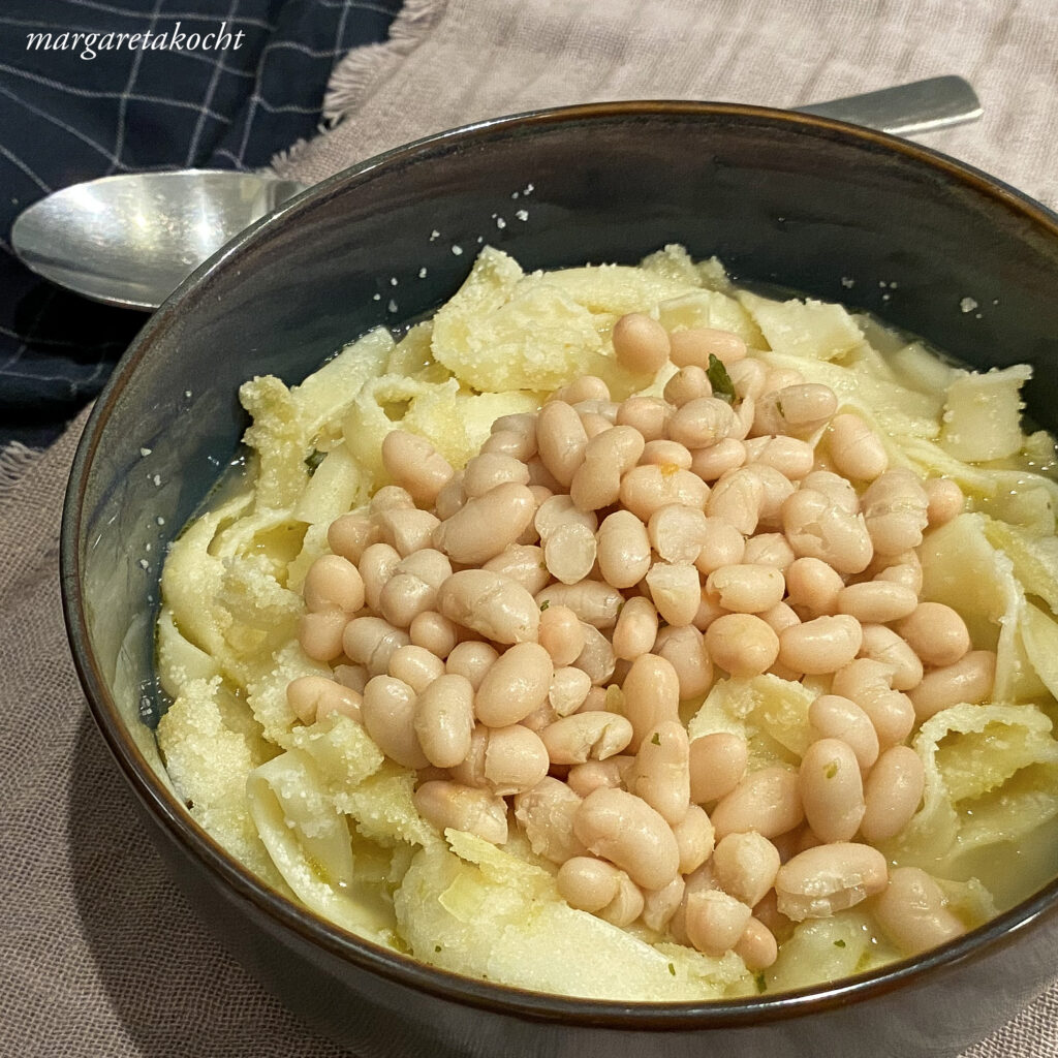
So is the pile of white beans at (643, 626) further from the camera than 10 cm, would you say? True or false?
Answer: True.
What is the range offset of the spot at (466, 89) behind the spot at (395, 625)? A rough figure will do. Tell me briefly.
Answer: 14 cm farther.
What's the distance from my viewpoint to the silver spoon at (211, 210)? A rough figure will do. Tell me briefly.
Answer: Looks like 38 cm.
What's the extra depth of the spoon handle at (906, 105) beyond the spot at (643, 805)? A rough figure will do. Tell me briefly.
Answer: Just about 10 cm.
